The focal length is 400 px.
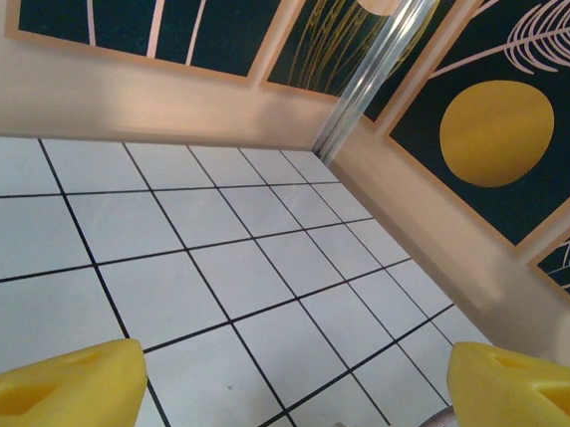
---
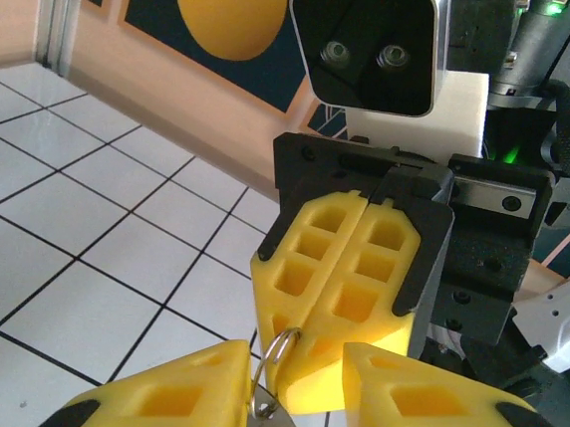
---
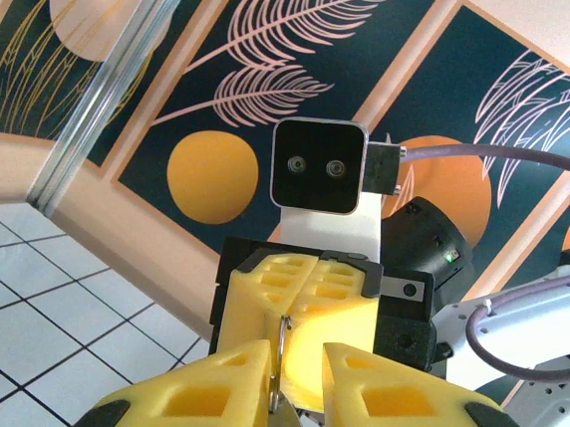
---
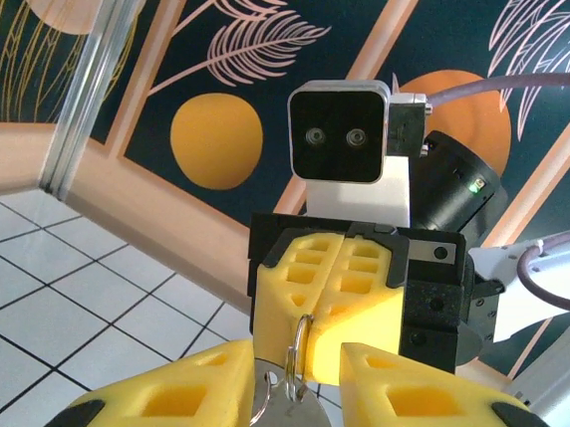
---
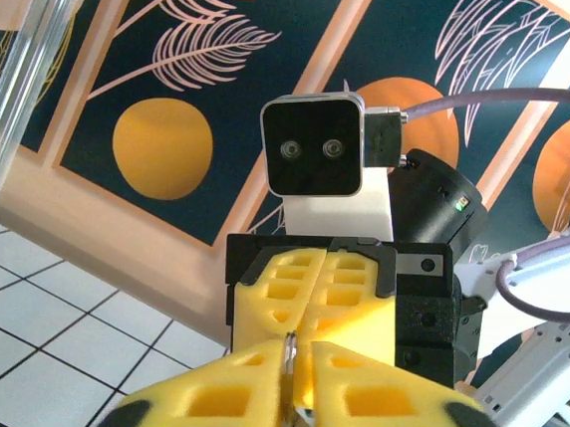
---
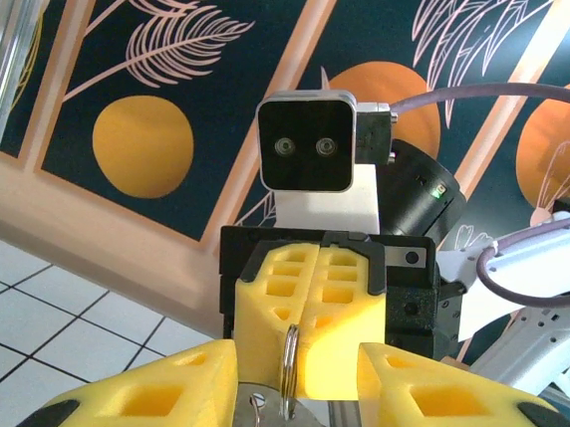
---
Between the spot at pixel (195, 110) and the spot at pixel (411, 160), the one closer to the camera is the spot at pixel (411, 160).
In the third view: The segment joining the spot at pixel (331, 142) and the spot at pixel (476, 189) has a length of 60 centimeters.
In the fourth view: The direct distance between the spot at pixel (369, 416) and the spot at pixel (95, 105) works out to 82 centimeters.
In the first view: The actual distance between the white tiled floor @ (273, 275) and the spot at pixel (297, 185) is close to 24 centimeters.
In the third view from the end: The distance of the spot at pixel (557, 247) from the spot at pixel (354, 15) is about 49 centimeters.
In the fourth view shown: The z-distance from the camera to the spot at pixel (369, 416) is 6 centimeters.
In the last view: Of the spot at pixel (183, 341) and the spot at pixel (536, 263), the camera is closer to the spot at pixel (536, 263).
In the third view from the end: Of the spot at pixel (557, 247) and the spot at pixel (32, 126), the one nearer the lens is the spot at pixel (557, 247).
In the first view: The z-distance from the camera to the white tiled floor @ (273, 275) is 48 centimeters.
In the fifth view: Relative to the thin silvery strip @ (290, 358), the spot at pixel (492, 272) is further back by 23 centimeters.
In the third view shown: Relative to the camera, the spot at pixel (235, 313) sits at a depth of 12 centimeters.
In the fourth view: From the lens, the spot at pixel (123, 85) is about 74 centimeters away.
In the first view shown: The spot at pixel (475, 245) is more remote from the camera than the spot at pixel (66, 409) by 62 centimeters.
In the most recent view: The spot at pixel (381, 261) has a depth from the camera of 15 centimeters.
